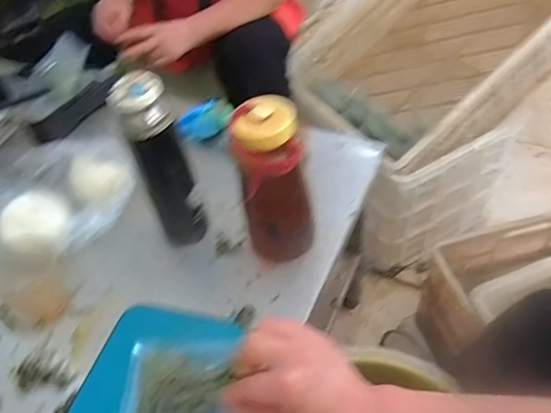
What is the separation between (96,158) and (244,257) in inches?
11.12

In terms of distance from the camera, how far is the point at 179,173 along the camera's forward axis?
55.9cm

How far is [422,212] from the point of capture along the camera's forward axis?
0.947m

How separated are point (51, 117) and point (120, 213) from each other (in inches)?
10.47

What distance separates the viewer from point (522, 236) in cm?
87.9

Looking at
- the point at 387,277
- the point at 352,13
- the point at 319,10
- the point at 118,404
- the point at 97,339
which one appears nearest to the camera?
the point at 118,404

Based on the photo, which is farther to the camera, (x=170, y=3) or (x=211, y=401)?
(x=170, y=3)

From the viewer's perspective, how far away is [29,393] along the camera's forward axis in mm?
517

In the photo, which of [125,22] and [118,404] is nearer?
[118,404]

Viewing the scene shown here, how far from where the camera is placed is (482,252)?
0.889 metres

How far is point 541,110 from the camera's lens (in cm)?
139.7

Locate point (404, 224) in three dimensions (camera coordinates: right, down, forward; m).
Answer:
(0.268, 0.037, 0.971)

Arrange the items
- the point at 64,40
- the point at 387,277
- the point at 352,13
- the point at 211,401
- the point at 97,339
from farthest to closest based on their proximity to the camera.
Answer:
the point at 352,13 → the point at 387,277 → the point at 64,40 → the point at 97,339 → the point at 211,401

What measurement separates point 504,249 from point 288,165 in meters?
0.595

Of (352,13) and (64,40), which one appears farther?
(352,13)

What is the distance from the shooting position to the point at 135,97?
0.471 meters

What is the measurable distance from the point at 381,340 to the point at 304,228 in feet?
1.508

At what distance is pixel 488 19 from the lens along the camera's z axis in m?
1.076

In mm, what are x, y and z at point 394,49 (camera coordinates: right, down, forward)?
(314, -411, 1222)

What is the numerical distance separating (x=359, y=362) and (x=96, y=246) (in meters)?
0.380

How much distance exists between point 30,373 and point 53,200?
0.224 m

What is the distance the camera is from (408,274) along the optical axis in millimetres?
1103

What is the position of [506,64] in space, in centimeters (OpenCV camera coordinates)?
(44.4, -27.3, 89.3)
